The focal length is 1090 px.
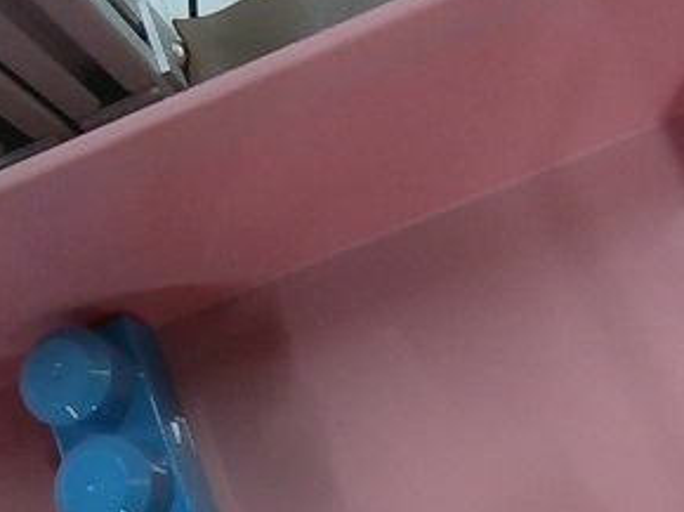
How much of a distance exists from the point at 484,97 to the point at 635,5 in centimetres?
4.0

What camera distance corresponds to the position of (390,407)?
303 mm

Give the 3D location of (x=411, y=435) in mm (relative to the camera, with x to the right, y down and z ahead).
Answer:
(19, 50, 300)

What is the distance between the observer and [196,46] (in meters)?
0.343

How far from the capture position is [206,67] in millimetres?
341

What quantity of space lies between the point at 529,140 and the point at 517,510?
0.099 metres

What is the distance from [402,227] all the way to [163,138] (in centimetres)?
10.0

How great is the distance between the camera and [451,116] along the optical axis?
0.265 metres

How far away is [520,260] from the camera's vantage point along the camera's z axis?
30.5 centimetres

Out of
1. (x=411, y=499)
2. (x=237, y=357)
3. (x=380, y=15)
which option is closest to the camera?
(x=380, y=15)

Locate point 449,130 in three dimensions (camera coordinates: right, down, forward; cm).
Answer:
(2.7, -3.1, 27.1)

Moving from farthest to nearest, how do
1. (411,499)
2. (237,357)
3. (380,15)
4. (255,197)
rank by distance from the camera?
(237,357), (411,499), (255,197), (380,15)

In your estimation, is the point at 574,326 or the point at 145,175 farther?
the point at 574,326

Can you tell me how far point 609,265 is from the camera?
0.299 meters

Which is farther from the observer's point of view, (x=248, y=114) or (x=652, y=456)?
(x=652, y=456)

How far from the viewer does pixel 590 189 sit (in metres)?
0.306

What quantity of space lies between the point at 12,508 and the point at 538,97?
193 mm

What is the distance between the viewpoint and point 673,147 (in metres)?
0.303

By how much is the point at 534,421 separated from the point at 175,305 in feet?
0.353

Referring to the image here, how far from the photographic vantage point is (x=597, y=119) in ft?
0.956

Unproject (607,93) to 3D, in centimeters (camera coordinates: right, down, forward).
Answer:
(6.7, -4.1, 27.9)

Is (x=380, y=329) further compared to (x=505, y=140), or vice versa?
(x=380, y=329)

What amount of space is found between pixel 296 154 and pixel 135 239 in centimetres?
4.7
